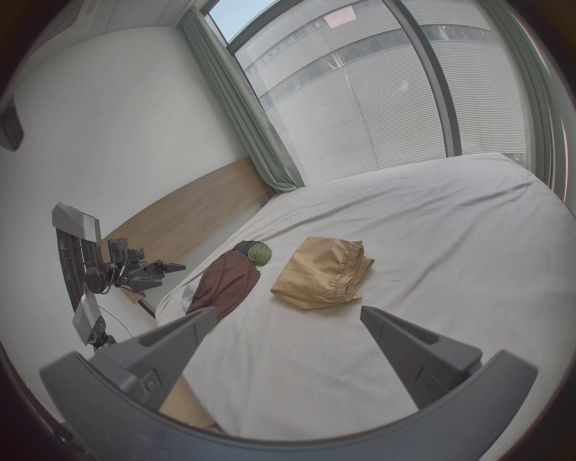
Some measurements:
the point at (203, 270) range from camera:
82cm.
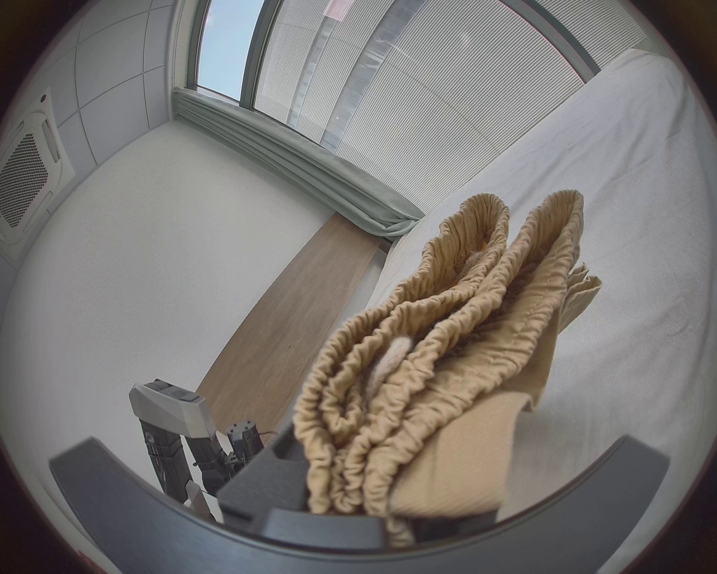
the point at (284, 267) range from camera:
106cm.
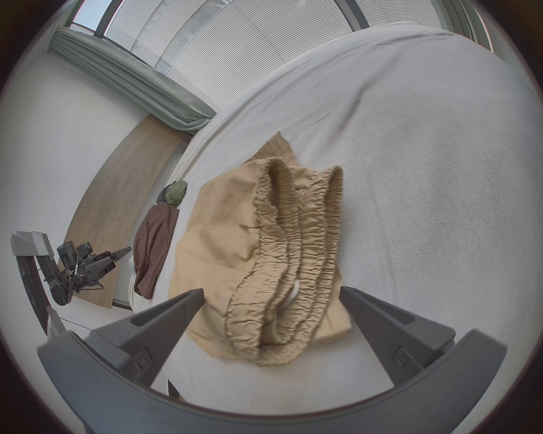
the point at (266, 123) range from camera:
29cm.
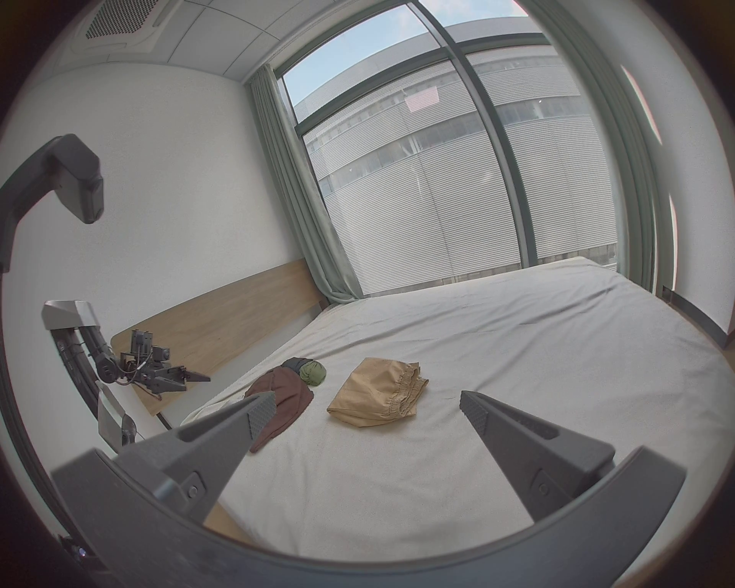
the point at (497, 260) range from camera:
124cm.
